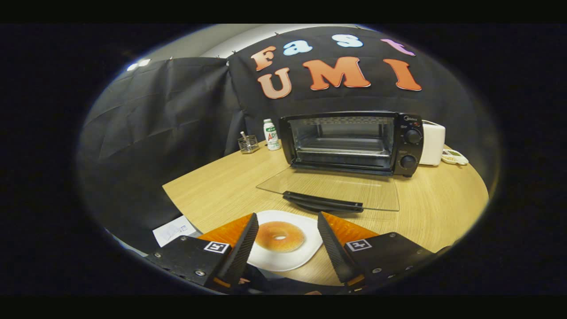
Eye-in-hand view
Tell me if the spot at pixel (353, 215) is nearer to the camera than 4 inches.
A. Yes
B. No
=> B
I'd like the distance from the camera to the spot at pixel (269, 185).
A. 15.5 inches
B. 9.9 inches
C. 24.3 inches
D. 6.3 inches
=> A
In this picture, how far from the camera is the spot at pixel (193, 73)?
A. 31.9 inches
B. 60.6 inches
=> A
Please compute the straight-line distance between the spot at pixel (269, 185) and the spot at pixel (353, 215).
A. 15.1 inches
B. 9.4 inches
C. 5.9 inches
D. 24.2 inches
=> B
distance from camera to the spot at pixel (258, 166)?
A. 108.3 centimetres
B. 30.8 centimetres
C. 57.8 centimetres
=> C
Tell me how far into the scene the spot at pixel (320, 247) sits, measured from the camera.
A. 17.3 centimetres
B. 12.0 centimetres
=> A
